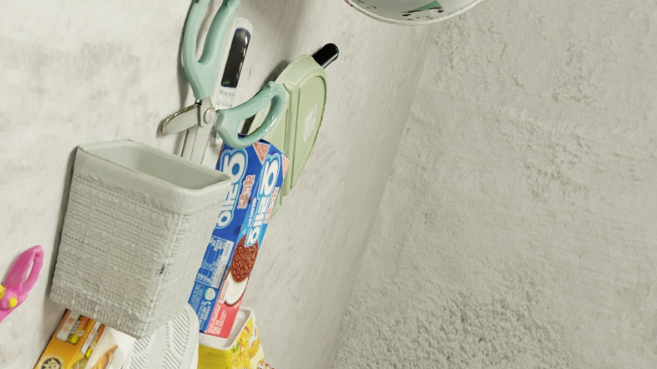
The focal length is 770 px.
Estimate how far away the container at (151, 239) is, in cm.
54.1
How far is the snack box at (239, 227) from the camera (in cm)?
79.4
